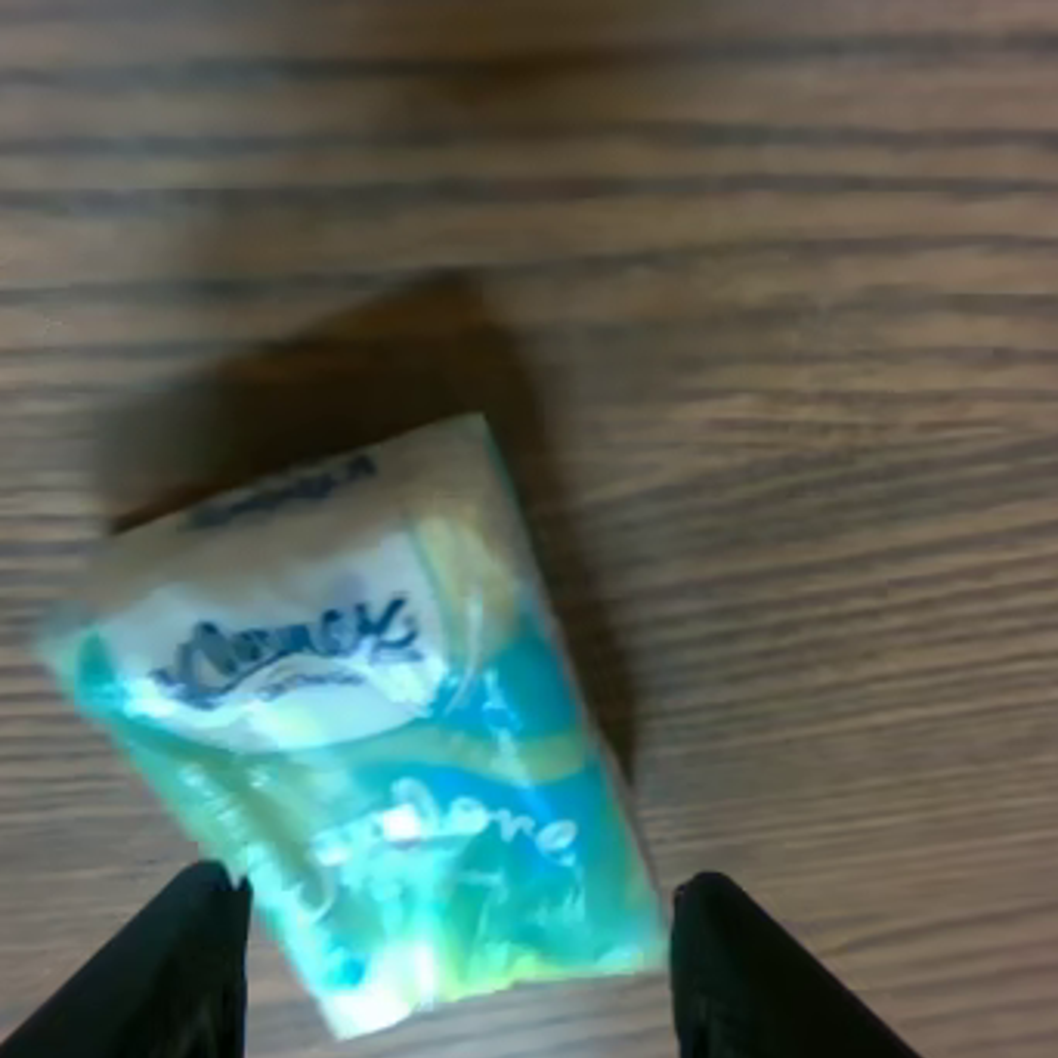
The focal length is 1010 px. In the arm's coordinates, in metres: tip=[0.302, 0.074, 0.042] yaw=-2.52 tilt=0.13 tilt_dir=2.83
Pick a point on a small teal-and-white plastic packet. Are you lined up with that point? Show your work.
Small teal-and-white plastic packet: at (375, 728)
Spot straight below the gripper: (470, 764)
Offset right in the image ~ -0.010 m
Offset up in the image ~ 0.006 m
Image right, in the arm's axes = (cos(yaw), sin(yaw)) = (cos(-2.52), sin(-2.52)) = (-0.813, -0.582)
Image up, in the arm's axes = (-sin(yaw), cos(yaw)) = (0.582, -0.813)
Move = offset right * image right + offset up * image up = -0.010 * (-0.813, -0.582) + 0.006 * (0.582, -0.813) = (0.012, 0.001) m
Target = tip + move = (0.302, 0.074) + (0.012, 0.001) = (0.314, 0.075) m
Distance to move = sqrt(0.012**2 + 0.001**2) = 0.012 m
Lined up (within 0.02 m)? 0.012 < 0.02, so yes
